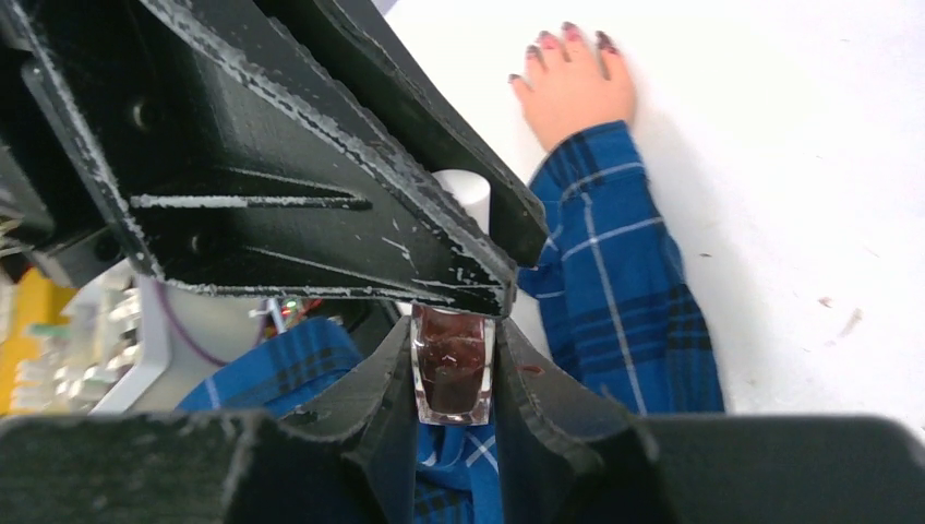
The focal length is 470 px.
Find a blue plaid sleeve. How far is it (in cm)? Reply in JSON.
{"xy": [624, 326], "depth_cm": 27.6}
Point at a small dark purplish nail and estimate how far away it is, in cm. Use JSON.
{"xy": [605, 43], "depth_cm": 39.0}
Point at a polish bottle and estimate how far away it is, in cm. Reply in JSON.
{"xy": [451, 335], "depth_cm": 10.8}
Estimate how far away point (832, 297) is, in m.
0.26
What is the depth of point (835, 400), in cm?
24.7
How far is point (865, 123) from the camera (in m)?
0.28
